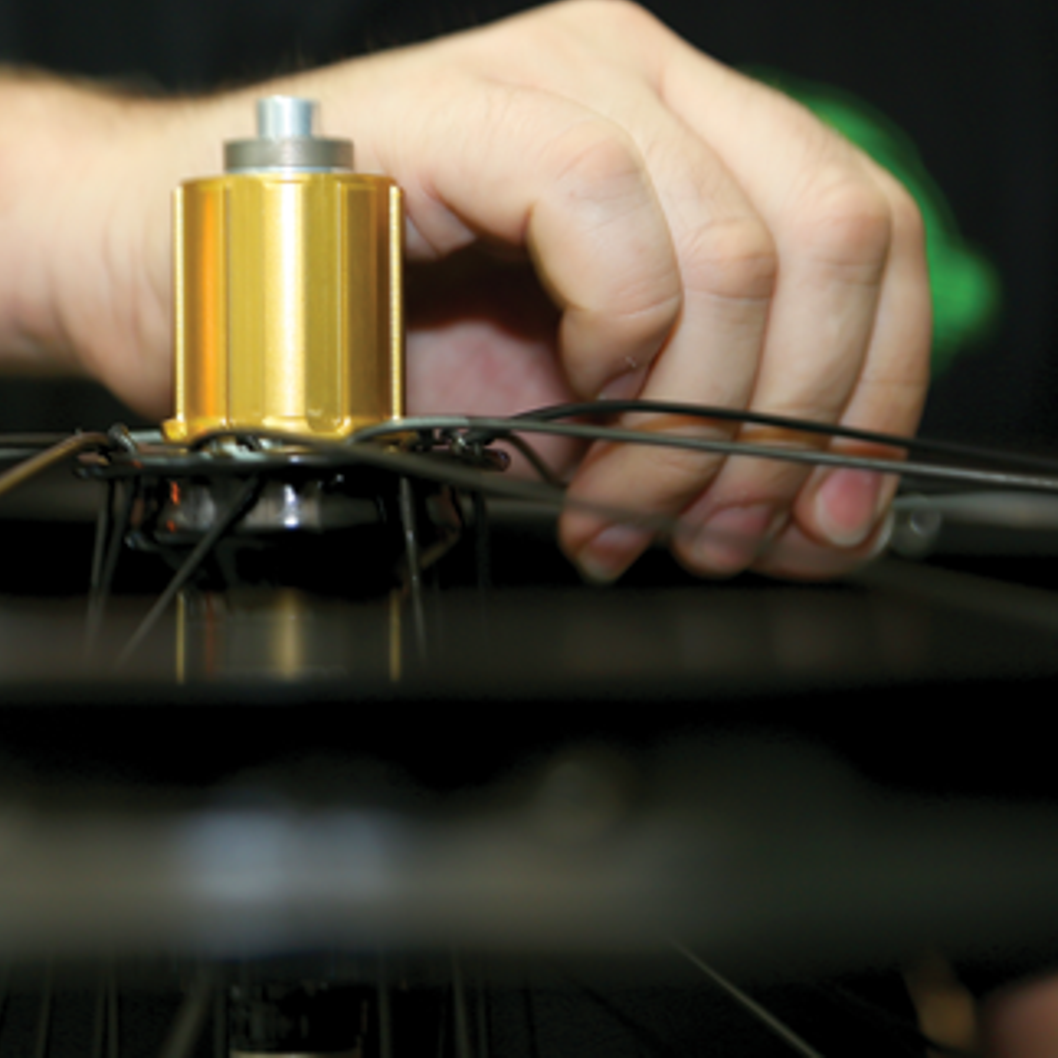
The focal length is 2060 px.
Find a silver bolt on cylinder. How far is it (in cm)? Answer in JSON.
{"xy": [289, 142], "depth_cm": 30.1}
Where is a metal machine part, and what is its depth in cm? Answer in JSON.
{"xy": [289, 286], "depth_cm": 29.9}
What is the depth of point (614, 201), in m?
0.350
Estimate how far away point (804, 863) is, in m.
0.211
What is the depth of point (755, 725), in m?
0.221
